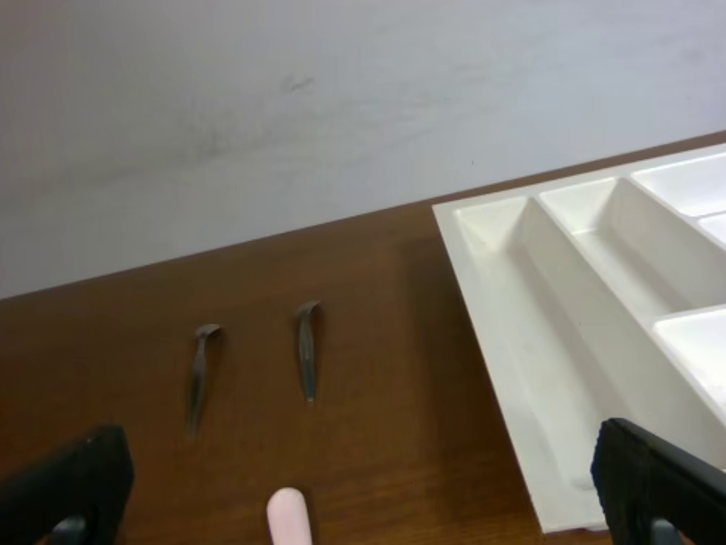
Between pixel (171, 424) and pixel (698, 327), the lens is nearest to pixel (698, 327).
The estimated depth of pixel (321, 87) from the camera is 56.6 cm.
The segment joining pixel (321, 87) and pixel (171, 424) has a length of 39.4 cm.
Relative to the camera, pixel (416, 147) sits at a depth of 60.2 cm.
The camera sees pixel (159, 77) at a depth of 55.3 cm.
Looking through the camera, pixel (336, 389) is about 36.0 cm away.
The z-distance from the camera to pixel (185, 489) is 31.3 cm.
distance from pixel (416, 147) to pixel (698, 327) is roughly 40.3 cm
